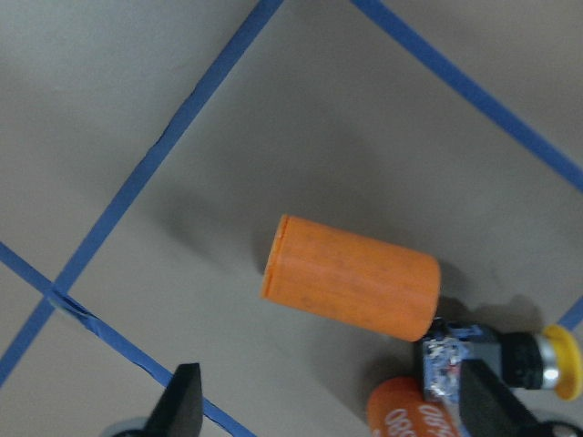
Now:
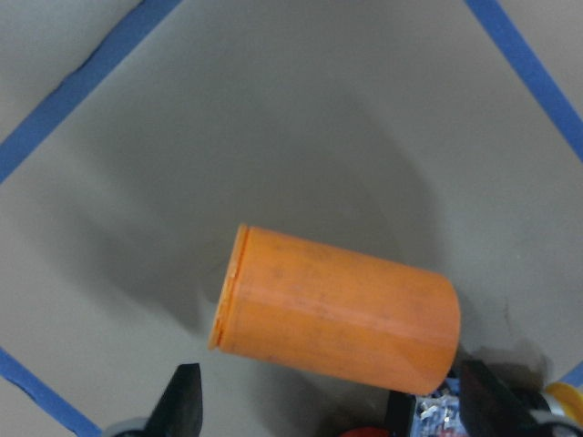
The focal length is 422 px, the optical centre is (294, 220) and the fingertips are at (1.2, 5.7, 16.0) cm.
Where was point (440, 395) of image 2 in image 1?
[442, 338]
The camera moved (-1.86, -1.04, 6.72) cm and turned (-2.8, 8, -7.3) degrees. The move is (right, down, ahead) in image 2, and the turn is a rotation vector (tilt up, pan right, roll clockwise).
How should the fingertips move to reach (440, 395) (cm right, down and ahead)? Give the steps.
Same point in image 1: (442, 338)
Lens distortion: small
With the camera's turn undone = (442, 338) rotated by (2.8, -8, 7.3) degrees = (363, 326)
Disparity in x = 363 - 440 = -77 px
Pixels from centre = 363 - 294 = 69 px
Depth = (focal length * move right - pixels from centre * move ahead) / disparity = (422 * (-1.86) - 69 * 6.72) / (-77) = (-784.92 - 463.68) / (-77) = -1248.6 / (-77) = 16.2 cm
Right of the camera = (x - centre x) * depth / focal length = (440 - 294) * 16.2 / 422 = 5.6 cm
Down from the camera = (y - centre y) * depth / focal length = (395 - 220) * 16.2 / 422 = 6.7 cm
Offset = (right, down, depth) - fingertips = (5.6, 6.7, 16.2) - (1.2, 5.7, 16.0) = (4.4, 1.0, 0.2) cm
Between the fingers? maybe
